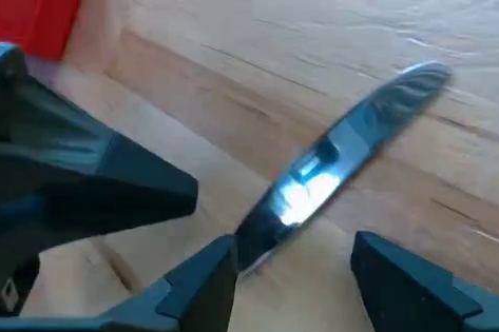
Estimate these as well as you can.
The Euclidean distance from the gripper fingertips to the knife @ (353,137) is 40 mm.
